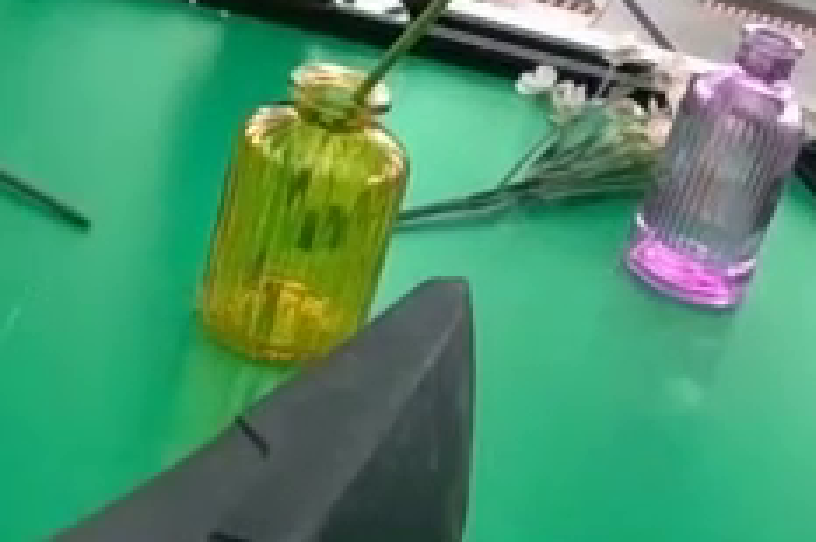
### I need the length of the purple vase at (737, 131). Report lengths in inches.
It measures roughly 5.3 inches.

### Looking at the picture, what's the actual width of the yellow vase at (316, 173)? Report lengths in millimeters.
Looks like 56 millimeters.

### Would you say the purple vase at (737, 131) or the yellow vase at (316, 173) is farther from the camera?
The purple vase, by depth.

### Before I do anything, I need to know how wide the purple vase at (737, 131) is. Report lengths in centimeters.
Around 5.7 centimeters, I'd say.

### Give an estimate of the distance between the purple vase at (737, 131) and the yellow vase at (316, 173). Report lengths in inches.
Straight line: 8.7 inches.

